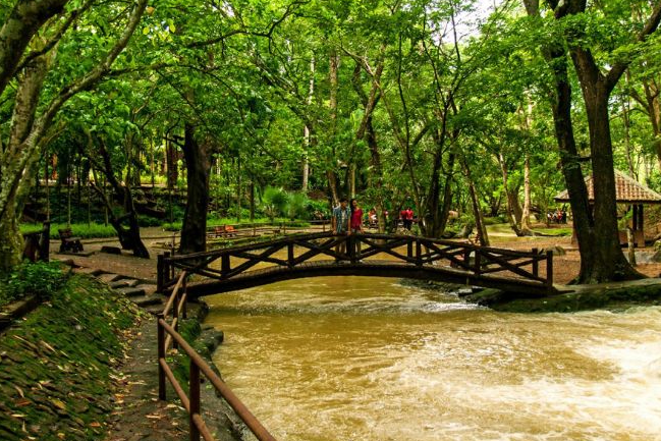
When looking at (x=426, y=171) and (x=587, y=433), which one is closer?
(x=587, y=433)

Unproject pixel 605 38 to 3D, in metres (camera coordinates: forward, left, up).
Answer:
(11.07, -5.92, 3.92)

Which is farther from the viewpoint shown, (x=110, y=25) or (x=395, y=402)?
(x=110, y=25)

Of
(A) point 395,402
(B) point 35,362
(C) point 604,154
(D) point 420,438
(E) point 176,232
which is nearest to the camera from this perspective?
(B) point 35,362

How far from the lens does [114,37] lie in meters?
9.41

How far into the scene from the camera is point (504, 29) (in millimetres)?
14123

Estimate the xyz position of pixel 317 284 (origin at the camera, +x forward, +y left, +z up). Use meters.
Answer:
(17.96, 0.45, -2.20)

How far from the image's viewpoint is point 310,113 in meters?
16.4

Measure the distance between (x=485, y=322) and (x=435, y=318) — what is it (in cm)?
118

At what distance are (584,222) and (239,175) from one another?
2104 centimetres

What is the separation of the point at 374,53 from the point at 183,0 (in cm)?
1101

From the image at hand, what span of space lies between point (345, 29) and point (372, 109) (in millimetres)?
4229

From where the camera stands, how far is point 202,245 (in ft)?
55.1

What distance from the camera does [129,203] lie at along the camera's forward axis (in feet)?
56.5

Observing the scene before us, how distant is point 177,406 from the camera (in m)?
5.63

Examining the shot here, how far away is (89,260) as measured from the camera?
51.4ft

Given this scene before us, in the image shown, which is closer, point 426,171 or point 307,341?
point 307,341

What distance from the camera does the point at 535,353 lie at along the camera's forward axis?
30.5 ft

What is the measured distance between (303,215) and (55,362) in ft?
101

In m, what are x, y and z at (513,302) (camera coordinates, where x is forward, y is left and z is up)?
(13.24, -4.68, -2.10)

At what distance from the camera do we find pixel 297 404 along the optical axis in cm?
718

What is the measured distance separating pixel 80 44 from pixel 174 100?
12.0ft

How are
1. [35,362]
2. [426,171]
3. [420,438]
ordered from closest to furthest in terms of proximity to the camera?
[35,362], [420,438], [426,171]
